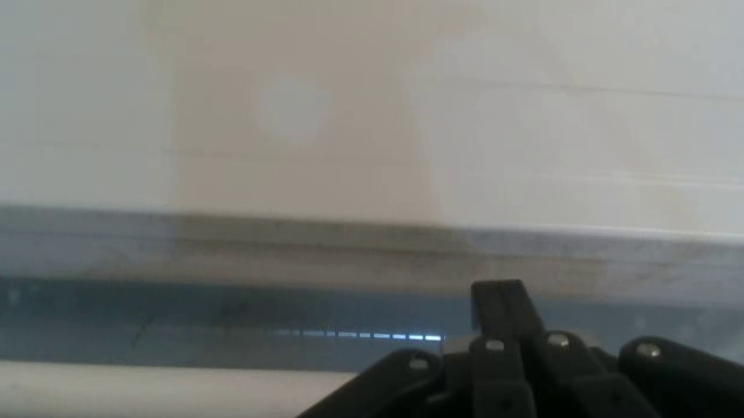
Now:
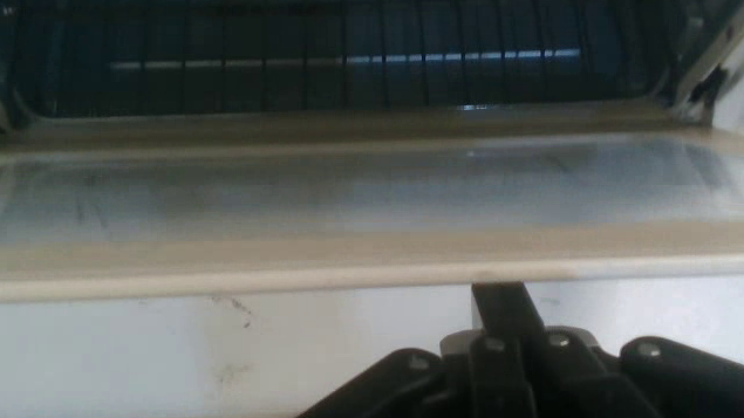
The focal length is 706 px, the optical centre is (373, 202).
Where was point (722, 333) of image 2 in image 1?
out of view
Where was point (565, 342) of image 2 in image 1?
on the gripper
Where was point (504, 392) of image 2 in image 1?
on the gripper
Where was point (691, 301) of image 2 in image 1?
out of view
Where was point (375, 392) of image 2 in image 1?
on the gripper
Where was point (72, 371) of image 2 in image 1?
out of view
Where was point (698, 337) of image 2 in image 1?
out of view
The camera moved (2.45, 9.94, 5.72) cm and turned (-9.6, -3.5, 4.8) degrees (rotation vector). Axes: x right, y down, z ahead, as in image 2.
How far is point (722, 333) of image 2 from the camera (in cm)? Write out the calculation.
Match in image 1: out of view, so can't triangulate
Estimated depth: about 39.2 cm
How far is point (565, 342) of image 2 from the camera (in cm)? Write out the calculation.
Match in image 1: it moves with the camera, so can't triangulate
Estimated depth: about 13.5 cm
